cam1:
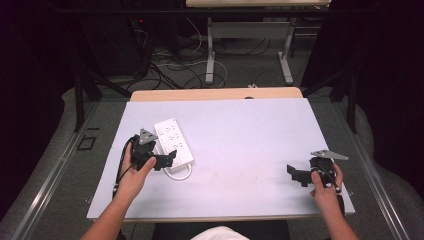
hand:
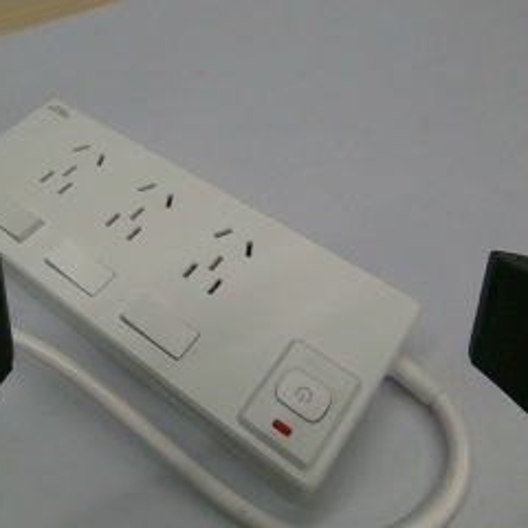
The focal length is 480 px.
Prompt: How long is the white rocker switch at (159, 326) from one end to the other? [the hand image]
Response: 3.0 cm.

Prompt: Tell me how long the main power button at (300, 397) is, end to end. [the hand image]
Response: 1.9 cm.

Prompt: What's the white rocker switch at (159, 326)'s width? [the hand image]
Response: 1.4 cm.

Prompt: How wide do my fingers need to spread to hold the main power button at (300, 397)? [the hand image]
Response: 1.3 cm.

